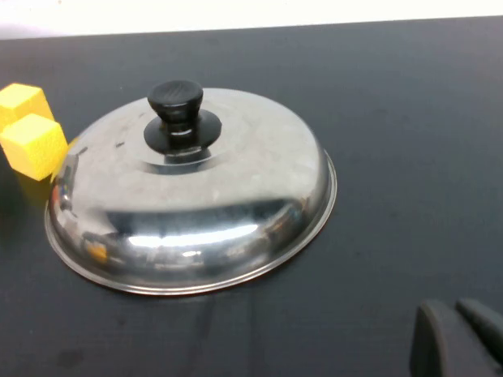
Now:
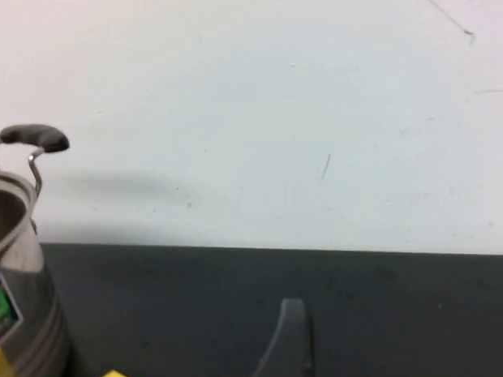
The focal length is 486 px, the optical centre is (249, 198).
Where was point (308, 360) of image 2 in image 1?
on the gripper
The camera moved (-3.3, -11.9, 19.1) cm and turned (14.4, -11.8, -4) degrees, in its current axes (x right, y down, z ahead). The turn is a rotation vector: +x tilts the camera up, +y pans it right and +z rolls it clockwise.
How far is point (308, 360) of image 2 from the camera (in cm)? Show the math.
Same point in image 1: it moves with the camera, so can't triangulate
Estimated depth ≈ 8.7 cm
